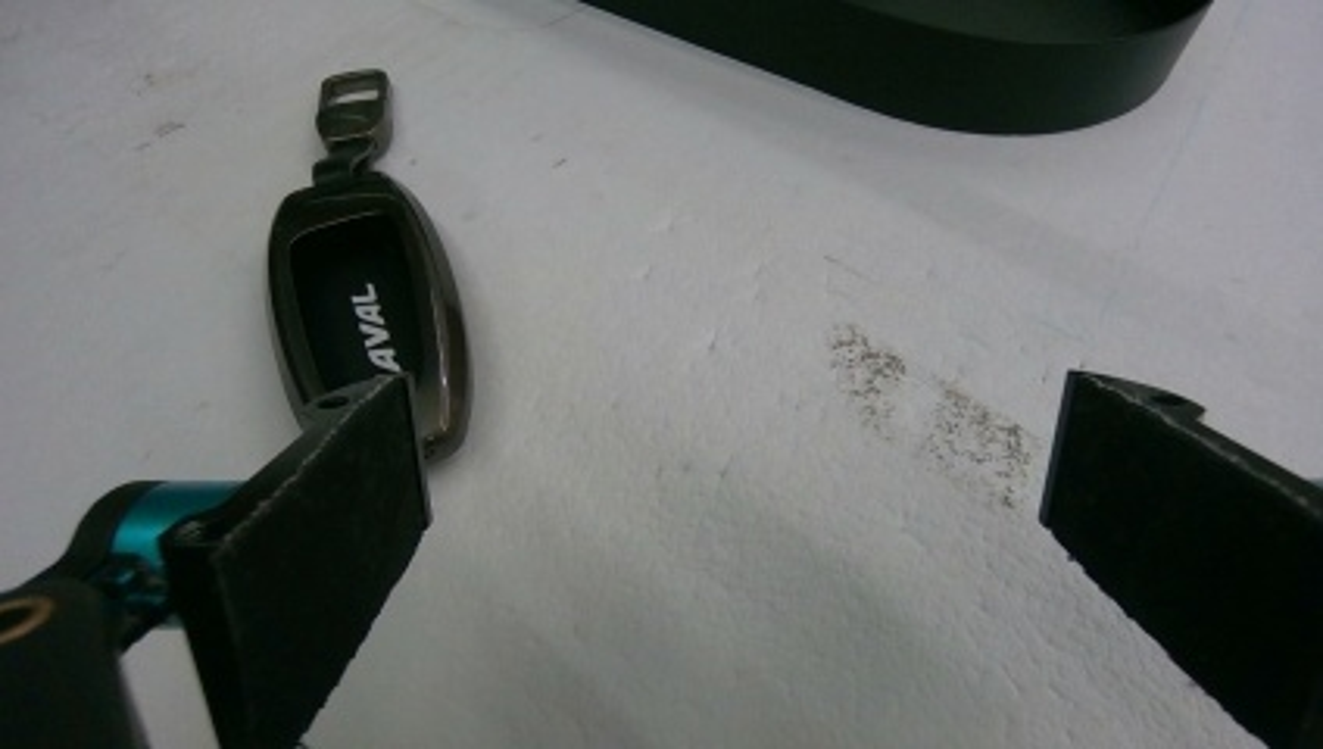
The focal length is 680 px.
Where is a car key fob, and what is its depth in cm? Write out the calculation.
Pixel: (366, 298)
Edges: (269, 286), (444, 257)
Apparent size = √((444 − 269)² + (286 − 257)²) = 177 px
Real size ≈ 3.9 cm
Depth = focal length × real size / apparent size = 680 × 3.9 / 177 = 15.0 cm
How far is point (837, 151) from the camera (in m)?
0.20
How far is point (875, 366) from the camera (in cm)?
15.8
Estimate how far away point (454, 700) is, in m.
0.12
